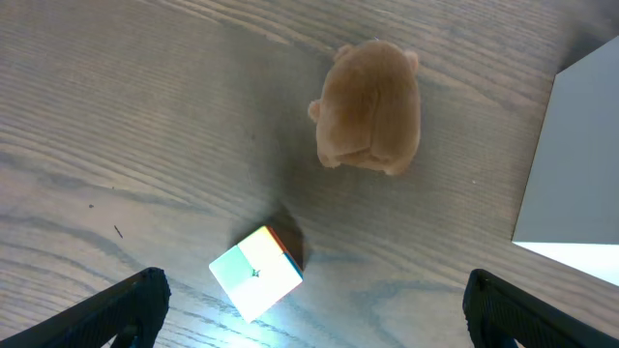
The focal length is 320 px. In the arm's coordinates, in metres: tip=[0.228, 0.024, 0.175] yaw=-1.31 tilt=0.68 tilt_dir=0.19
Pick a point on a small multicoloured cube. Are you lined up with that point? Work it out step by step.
Small multicoloured cube: at (257, 273)
Where the gripper would land if it went straight down: (298, 258)
Error right in the picture ≈ -0.030 m
Error up in the picture ≈ -0.008 m
Picture right, in the arm's axes = (cos(yaw), sin(yaw)) = (cos(-1.31), sin(-1.31)) = (0.258, -0.966)
Picture up, in the arm's axes = (-sin(yaw), cos(yaw)) = (0.966, 0.258)
Move = error right × picture right + error up × picture up = -0.030 × (0.258, -0.966) + (-0.008) × (0.966, 0.258) = (-0.015, 0.027) m
New position = tip + move = (0.228, 0.024) + (-0.015, 0.027) = (0.213, 0.051) m
Length of the move = √((-0.015)² + 0.027²) = 0.031 m
Lined up (within 0.02 m)? 0.031 ≥ 0.02, so no
